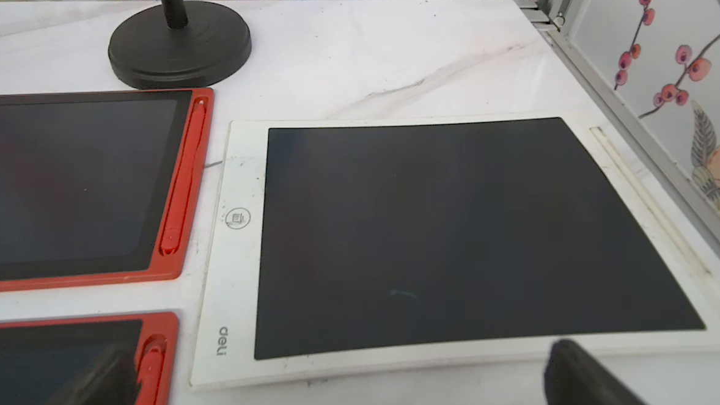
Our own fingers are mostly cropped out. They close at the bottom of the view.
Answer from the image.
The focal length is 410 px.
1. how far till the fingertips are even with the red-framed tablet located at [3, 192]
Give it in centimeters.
13.2 centimeters ahead.
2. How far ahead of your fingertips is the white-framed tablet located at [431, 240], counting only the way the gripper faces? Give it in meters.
0.113 meters ahead.
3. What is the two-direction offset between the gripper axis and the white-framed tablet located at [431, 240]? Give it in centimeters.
Move the gripper 5.0 centimeters right and 5.4 centimeters down.
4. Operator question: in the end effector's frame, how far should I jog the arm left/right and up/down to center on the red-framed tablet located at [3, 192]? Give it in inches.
Aligning the claw with the red-framed tablet located at [3, 192] in gripper coordinates takes 7.5 inches left and 1.5 inches down.
